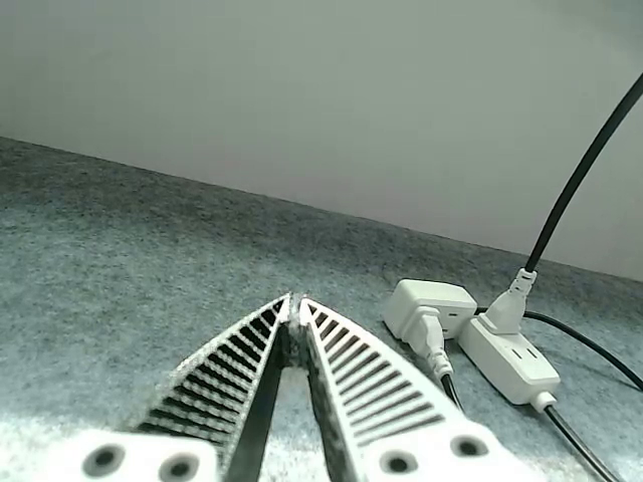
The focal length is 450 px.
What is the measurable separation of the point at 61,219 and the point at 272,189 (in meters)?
0.160

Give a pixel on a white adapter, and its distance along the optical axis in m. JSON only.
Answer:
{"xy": [433, 303], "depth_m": 0.239}

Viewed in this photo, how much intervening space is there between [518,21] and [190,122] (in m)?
0.253

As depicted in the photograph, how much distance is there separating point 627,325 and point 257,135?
334 millimetres

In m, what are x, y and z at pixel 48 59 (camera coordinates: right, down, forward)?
(-0.178, -0.119, 0.297)

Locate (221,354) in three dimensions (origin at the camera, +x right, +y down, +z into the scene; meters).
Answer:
(-0.022, 0.025, 0.101)

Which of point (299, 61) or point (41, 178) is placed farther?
point (299, 61)

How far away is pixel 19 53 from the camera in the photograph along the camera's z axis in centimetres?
29.2

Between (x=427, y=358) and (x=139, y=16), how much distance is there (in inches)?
10.77

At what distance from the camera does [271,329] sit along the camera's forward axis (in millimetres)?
115

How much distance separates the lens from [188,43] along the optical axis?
1.005 feet

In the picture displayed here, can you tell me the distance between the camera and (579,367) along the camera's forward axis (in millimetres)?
286

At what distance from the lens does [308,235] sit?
0.329 meters

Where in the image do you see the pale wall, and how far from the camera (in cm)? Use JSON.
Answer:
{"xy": [352, 100], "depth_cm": 34.4}

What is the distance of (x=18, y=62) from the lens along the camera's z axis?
295 mm

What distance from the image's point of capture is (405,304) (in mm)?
241

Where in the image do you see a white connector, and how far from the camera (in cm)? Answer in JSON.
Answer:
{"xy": [517, 291], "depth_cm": 24.2}

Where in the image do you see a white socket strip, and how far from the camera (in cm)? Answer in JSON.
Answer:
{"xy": [507, 353], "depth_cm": 23.5}

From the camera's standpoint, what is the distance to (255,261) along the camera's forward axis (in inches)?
10.79

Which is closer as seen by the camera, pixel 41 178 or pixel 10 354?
pixel 10 354

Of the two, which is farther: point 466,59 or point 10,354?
point 466,59
